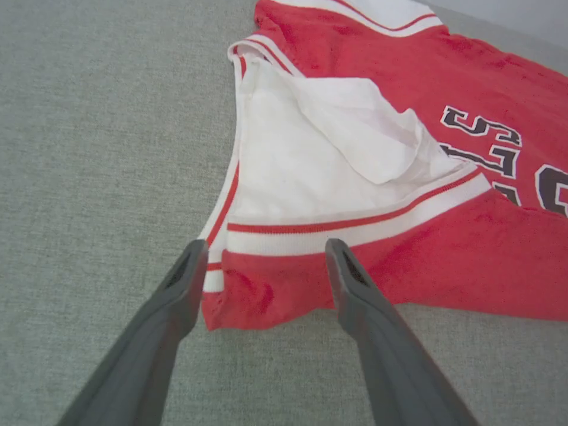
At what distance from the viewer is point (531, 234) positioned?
182mm

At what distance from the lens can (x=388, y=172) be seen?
0.16 metres

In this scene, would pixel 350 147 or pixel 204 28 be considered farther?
pixel 204 28

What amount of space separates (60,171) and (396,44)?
25.4 cm

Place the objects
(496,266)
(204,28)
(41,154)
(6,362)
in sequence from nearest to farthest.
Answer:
(6,362) → (41,154) → (496,266) → (204,28)

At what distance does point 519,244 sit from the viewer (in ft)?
0.59

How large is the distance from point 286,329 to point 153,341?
0.307 feet

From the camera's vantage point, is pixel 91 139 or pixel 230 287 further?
pixel 91 139

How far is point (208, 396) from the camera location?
134mm

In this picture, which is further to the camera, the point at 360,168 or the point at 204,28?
the point at 204,28

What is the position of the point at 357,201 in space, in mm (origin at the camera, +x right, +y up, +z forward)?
(39, 6, 157)

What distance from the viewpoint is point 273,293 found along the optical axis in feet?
0.45

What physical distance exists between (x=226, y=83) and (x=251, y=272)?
13.2cm

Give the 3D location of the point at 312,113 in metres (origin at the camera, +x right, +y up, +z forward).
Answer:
(0.017, 0.060, 0.172)

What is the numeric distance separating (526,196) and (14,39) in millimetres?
363

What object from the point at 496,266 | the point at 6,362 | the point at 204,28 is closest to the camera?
the point at 6,362

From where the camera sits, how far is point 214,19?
0.22 m

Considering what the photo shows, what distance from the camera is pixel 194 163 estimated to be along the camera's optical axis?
163 mm

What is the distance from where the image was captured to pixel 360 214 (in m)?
0.15

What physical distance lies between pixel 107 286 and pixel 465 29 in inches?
16.16

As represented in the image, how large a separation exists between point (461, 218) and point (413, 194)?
3.3cm

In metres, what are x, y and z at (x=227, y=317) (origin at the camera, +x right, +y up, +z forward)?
(-0.026, -0.048, 0.134)

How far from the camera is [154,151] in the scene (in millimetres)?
161
